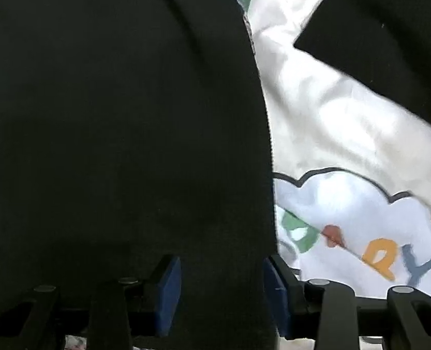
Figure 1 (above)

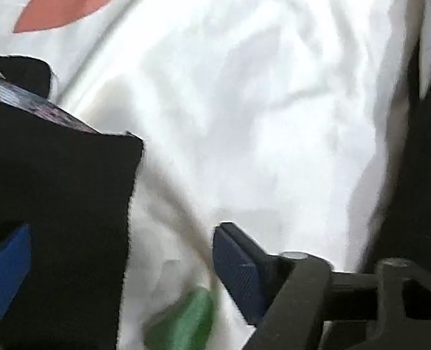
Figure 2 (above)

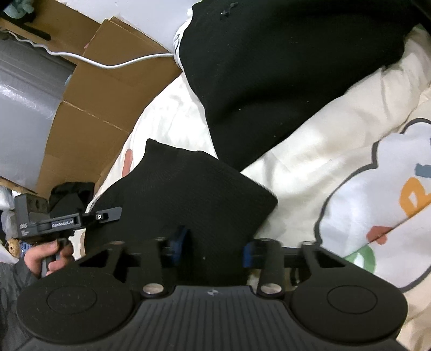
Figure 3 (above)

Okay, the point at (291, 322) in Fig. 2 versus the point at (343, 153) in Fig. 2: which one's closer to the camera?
point at (291, 322) in Fig. 2
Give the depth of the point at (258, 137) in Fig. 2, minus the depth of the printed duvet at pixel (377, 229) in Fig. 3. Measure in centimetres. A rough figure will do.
14
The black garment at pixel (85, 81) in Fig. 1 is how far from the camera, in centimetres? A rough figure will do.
26
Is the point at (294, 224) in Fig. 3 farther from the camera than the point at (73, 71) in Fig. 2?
No.
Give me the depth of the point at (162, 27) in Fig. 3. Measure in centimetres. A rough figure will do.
29
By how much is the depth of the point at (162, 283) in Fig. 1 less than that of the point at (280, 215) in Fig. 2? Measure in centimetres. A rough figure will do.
12
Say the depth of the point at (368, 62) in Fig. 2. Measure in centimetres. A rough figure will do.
26
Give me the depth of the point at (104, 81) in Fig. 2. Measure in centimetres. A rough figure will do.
24
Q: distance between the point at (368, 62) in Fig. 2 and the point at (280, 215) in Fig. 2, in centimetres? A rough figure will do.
11
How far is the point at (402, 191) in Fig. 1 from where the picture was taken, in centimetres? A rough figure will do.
22
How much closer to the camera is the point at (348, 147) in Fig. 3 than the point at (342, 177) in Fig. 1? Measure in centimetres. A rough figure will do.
12
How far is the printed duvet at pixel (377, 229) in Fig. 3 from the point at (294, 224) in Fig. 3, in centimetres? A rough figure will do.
6
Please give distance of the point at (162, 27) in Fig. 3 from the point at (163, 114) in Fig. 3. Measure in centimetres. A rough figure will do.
19
